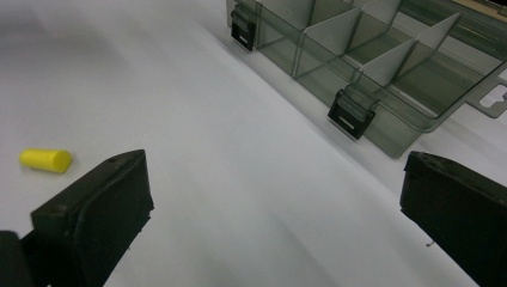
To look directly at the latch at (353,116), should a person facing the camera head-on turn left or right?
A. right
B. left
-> B.
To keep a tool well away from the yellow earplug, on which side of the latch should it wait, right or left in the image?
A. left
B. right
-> B.
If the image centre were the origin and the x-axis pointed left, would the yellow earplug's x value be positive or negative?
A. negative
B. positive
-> B.
